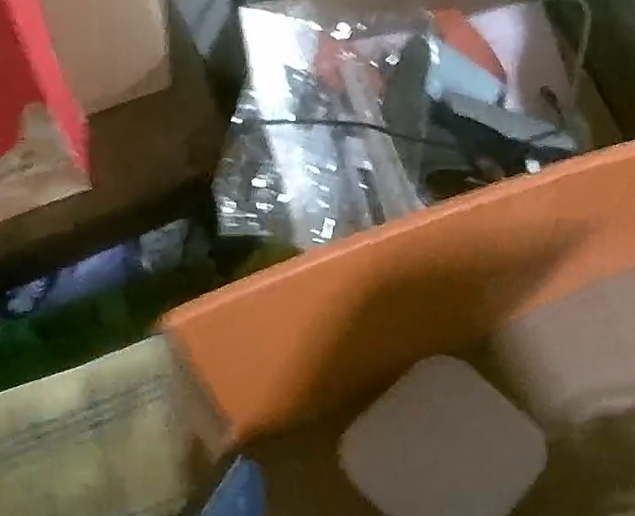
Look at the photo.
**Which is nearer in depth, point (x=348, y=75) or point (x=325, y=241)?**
point (x=325, y=241)

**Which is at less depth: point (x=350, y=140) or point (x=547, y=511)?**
point (x=547, y=511)

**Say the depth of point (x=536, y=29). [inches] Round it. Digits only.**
22

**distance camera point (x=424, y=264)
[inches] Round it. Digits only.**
6

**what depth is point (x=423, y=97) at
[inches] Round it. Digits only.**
19

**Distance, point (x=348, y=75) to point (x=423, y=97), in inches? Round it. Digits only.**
3

